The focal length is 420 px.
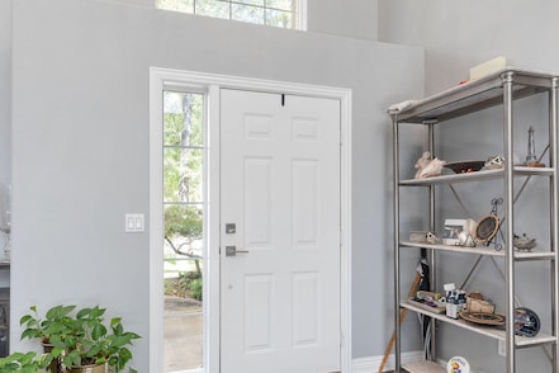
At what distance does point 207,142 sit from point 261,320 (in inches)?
52.1

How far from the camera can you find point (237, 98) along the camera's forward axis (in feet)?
9.79

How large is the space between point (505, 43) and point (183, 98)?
2125 mm

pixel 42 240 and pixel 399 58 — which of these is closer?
pixel 42 240

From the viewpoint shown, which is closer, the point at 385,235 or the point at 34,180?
the point at 34,180

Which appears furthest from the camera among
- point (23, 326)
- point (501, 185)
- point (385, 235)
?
point (385, 235)

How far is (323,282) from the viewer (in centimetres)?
315

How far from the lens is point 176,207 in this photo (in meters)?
2.96

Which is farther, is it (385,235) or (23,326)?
(385,235)

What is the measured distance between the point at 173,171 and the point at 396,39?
229cm

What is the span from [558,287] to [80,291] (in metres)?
2.75

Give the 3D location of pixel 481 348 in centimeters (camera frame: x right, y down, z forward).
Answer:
(138, 112, 293)

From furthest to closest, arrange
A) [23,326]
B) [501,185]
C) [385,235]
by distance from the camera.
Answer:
1. [385,235]
2. [501,185]
3. [23,326]

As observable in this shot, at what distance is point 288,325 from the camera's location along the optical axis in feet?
9.93

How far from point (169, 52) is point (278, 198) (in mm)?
1233

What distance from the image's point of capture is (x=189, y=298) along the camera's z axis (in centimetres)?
297

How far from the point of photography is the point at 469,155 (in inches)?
122

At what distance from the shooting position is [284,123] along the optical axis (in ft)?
10.2

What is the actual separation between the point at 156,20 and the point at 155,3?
31.0 inches

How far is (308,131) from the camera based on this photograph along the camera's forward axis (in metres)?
3.18

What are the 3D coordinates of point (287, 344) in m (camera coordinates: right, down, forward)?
(0.05, 1.16, 3.02)

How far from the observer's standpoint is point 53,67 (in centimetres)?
251

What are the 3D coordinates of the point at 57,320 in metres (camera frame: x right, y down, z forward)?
(-1.26, 0.76, 2.24)
